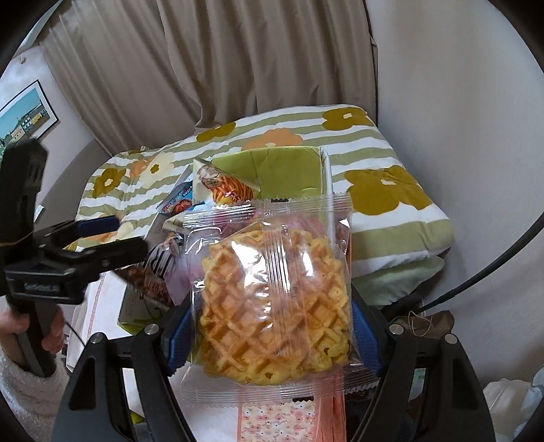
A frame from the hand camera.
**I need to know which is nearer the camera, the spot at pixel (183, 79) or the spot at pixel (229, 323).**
spot at pixel (229, 323)

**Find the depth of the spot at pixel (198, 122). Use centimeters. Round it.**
124

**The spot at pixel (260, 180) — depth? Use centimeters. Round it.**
37

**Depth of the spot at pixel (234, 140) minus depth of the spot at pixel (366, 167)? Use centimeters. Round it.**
37

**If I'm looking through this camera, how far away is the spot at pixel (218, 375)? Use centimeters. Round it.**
9

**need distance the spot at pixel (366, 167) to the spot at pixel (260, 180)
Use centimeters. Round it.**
46

